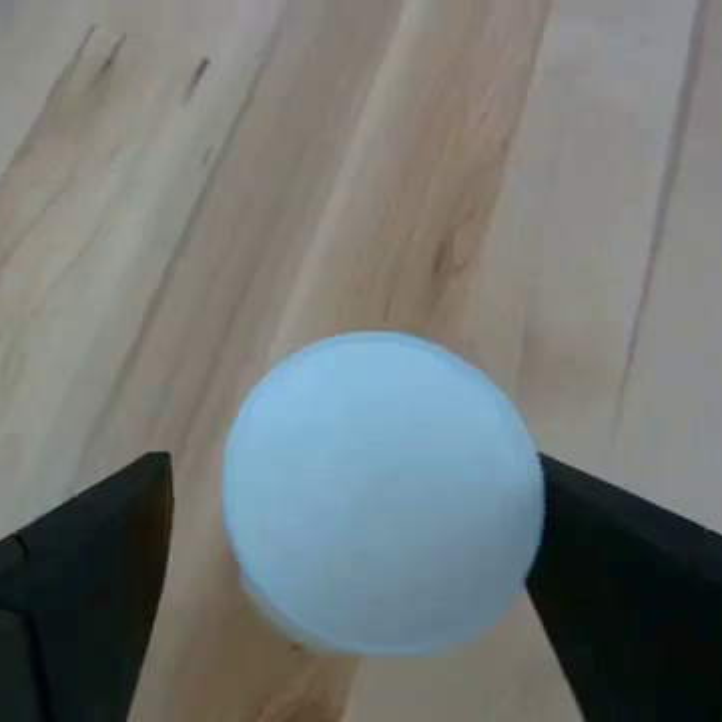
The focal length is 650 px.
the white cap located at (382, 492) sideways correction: 0.4 cm right
